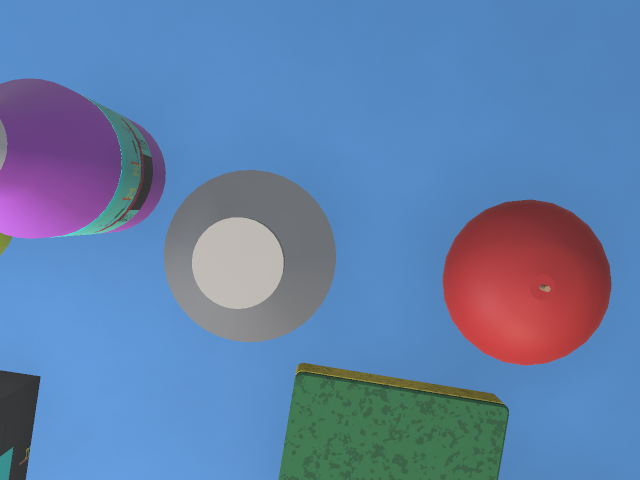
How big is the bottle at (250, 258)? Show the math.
Actual span ~ 6.5 cm
Edge pixels: (250, 170), (250, 341)
Span in the image = 341 - 170 = 171 px
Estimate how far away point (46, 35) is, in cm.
51.8
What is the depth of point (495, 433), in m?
0.487
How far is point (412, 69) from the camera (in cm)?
51.8
